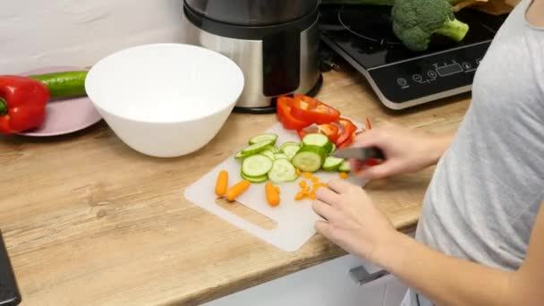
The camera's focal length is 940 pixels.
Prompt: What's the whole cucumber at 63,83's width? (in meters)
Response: 0.05 meters or so.

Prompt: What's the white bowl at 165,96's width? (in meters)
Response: 0.26 meters or so.

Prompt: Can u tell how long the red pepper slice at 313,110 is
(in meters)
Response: 0.08 meters, roughly.

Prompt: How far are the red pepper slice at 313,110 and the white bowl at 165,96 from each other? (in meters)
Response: Just about 0.27 meters.

